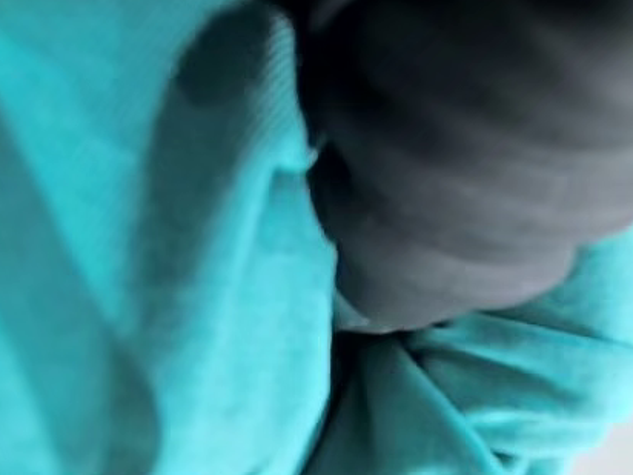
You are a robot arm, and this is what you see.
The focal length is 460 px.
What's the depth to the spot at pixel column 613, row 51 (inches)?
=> 2.7 in
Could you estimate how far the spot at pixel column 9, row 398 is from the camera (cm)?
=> 7.2 cm
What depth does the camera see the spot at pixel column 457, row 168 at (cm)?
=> 7.6 cm
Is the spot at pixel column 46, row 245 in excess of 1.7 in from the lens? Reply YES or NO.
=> YES
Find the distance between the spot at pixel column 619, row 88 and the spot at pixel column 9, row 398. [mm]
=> 105 mm
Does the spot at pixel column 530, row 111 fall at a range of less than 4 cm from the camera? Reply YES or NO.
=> NO
